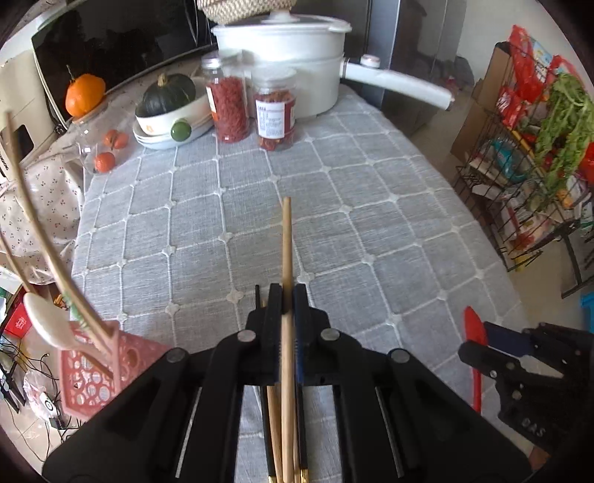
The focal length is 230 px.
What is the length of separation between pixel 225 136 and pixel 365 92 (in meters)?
0.375

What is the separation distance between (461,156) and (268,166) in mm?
994

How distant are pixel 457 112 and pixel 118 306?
1.950 metres

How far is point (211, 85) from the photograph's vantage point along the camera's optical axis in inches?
9.97

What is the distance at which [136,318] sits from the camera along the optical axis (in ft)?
0.651

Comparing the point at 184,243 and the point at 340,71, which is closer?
the point at 184,243

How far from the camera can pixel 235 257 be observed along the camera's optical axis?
9.35 inches

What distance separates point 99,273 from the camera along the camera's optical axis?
0.221 meters

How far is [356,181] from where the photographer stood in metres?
0.291

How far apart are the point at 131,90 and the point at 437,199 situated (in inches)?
23.89

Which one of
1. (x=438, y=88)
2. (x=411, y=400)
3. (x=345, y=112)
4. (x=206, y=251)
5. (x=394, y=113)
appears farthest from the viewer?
(x=394, y=113)

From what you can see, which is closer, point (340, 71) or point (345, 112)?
point (340, 71)

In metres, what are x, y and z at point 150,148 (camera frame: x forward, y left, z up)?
(0.328, 0.238, 0.149)

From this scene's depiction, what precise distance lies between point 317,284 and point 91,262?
0.984ft

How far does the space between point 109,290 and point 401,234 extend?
362 mm

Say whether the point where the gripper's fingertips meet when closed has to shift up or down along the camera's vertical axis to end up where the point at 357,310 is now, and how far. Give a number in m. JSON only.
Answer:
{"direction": "down", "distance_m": 0.039}

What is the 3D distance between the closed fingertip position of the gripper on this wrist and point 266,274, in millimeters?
99

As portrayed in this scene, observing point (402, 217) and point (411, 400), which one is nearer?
point (411, 400)

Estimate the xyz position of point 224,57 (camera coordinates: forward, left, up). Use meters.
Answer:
(0.223, 0.082, 0.228)

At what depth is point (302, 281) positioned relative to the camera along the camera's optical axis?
222 mm

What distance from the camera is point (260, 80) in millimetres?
233

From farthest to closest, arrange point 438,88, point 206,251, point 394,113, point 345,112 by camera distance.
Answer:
point 394,113 > point 345,112 > point 438,88 > point 206,251

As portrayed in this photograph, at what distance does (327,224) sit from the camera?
25.7 centimetres

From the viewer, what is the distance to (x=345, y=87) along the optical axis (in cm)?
44.6

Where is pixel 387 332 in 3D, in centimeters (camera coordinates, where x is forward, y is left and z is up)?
(19.1, -9.7, -9.5)

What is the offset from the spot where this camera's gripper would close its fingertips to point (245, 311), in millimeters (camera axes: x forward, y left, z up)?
(77, 39, -39)

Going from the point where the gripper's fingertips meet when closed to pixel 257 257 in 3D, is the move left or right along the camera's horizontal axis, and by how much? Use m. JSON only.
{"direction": "left", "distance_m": 0.031}
